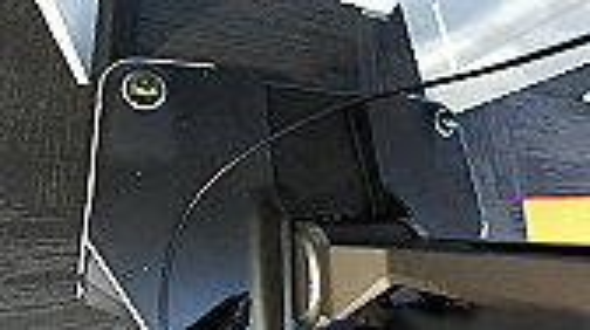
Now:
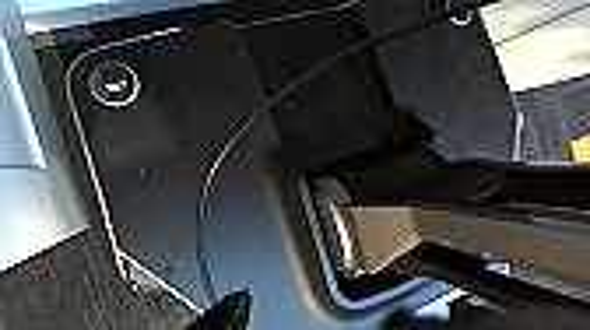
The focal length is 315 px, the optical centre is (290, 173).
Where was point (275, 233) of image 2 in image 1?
[246, 267]
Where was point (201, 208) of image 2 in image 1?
[181, 223]
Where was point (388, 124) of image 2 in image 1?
[370, 198]
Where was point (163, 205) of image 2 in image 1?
[146, 208]
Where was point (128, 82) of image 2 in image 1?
[157, 93]
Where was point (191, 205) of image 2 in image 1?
[173, 217]
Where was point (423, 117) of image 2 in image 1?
[402, 200]
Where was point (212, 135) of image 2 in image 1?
[213, 158]
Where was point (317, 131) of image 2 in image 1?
[307, 186]
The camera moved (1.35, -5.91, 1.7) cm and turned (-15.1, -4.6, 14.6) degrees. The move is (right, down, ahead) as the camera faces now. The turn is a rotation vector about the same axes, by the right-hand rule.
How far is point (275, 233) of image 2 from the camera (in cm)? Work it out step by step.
Match in image 1: (246, 267)
Lens distortion: small
Corrected for the turn = (246, 267) rotated by (15.1, 4.6, -14.6) degrees = (286, 186)
Shift in y = 186 - 233 = -47 px
Pixels from centre = 186 - 173 = 13 px
Depth = (focal length · move down - pixels from centre · move ahead) / shift = (315 · (-5.91) - 13 · 1.7) / (-47) = (-1861.65 - 22.1) / (-47) = -1883.75 / (-47) = 40.1 cm
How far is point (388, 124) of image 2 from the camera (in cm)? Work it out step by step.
Match in image 1: (370, 198)
Lens distortion: small
Corrected for the turn = (370, 198) rotated by (15.1, 4.6, -14.6) degrees = (393, 89)
Shift in y = 89 - 124 = -35 px
Pixels from centre = 89 - 173 = -84 px
Depth = (focal length · move down - pixels from centre · move ahead) / shift = (315 · (-5.91) - (-84) · 1.7) / (-35) = (-1861.65 - (-142.8)) / (-35) = -1718.85 / (-35) = 49.1 cm
